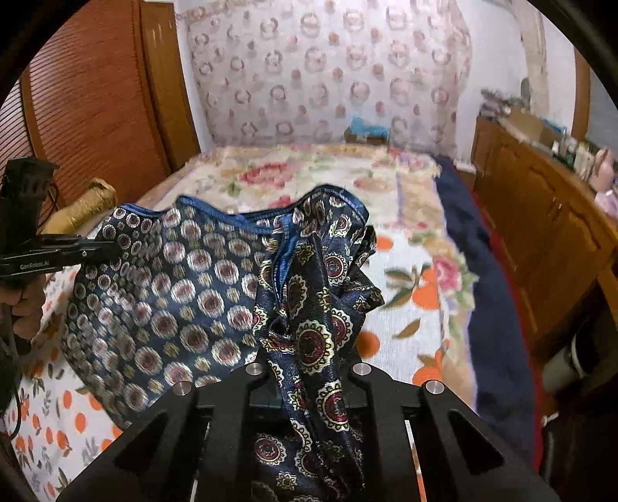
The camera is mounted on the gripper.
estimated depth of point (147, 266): 173 mm
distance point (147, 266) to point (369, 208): 677 mm
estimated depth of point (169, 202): 846 mm
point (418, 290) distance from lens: 192 mm
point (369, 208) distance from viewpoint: 734 mm
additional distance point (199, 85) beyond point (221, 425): 1464 mm
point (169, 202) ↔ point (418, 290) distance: 971 mm
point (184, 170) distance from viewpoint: 1097 mm
